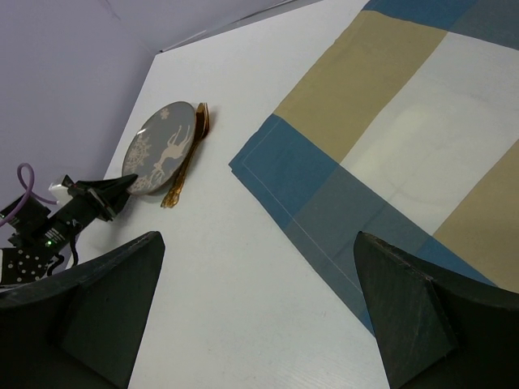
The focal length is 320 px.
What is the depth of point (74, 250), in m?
0.58
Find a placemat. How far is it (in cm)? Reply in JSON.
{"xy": [392, 143], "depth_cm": 36.2}
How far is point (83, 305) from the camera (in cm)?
8.3
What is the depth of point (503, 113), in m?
0.30
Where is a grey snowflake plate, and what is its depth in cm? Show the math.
Position in the image: (159, 147)
Edge pixels: (129, 193), (189, 104)
Span in the image = √((189 − 129)² + (193 − 104)²) = 107 px
Actual span ≈ 21.4 cm
Depth = focal length × actual span / span in the image = 320 × 21.4 / 107 = 64.0 cm
